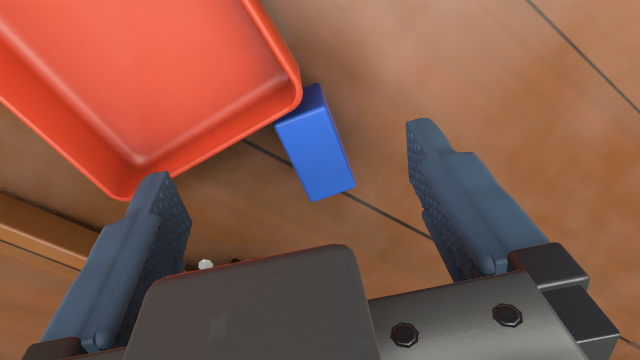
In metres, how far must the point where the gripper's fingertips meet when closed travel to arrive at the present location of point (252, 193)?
0.084

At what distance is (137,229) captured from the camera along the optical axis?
0.400 ft

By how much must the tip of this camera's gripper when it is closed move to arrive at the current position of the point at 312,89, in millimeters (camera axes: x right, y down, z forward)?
(7, -43, 35)

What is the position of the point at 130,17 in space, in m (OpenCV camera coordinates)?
(-0.085, -0.073, 0.172)

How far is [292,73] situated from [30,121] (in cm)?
11.4

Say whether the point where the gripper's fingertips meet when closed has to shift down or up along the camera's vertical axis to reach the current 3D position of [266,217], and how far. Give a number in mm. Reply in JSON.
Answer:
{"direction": "down", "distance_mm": 27}

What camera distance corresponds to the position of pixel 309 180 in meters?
0.195

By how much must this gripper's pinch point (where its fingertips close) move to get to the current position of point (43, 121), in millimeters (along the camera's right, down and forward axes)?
(-111, -24, 12)

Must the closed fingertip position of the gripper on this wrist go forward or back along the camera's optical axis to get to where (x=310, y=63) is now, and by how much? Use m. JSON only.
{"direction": "forward", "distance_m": 0.037}

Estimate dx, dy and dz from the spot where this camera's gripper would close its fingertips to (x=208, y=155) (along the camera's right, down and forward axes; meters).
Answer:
(-0.041, -0.009, 0.022)

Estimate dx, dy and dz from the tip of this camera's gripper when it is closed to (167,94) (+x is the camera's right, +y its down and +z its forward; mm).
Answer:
(-66, -41, 35)

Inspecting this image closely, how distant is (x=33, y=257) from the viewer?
8.46 inches

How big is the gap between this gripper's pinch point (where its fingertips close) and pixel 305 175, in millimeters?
35

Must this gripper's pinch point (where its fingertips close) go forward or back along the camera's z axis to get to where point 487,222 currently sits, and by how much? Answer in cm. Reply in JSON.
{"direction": "back", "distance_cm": 6.2}

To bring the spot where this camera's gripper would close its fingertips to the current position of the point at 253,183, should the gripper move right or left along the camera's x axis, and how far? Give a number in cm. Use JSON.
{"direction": "left", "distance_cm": 2.9}

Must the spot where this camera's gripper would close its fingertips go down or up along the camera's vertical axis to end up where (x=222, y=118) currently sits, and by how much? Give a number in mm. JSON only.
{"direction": "up", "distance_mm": 30}

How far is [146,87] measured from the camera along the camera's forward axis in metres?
0.190

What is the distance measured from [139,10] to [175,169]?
0.239 feet

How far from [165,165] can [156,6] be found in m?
0.075

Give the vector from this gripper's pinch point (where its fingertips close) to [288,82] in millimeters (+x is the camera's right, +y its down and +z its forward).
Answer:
(-5, -46, 34)
